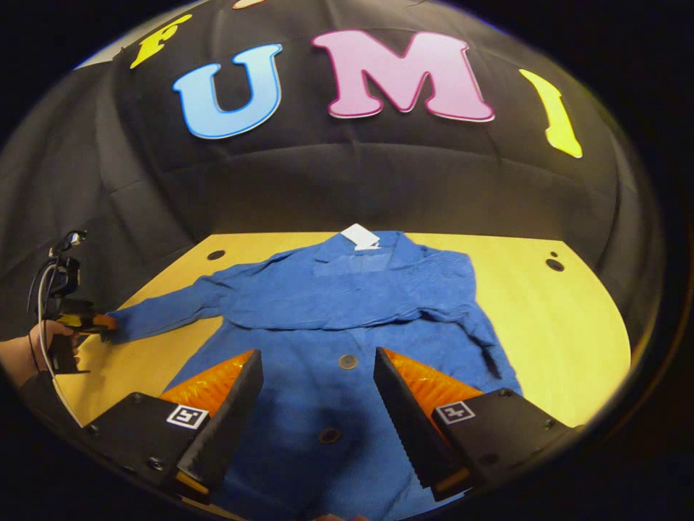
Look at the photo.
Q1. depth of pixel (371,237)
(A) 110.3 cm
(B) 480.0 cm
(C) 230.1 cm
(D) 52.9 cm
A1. (D)

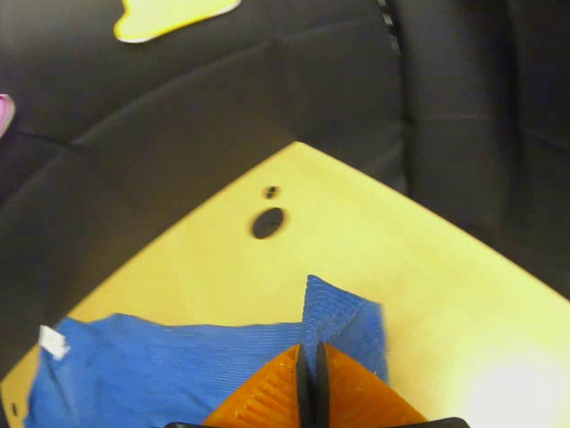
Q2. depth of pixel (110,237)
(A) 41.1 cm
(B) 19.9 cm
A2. (A)

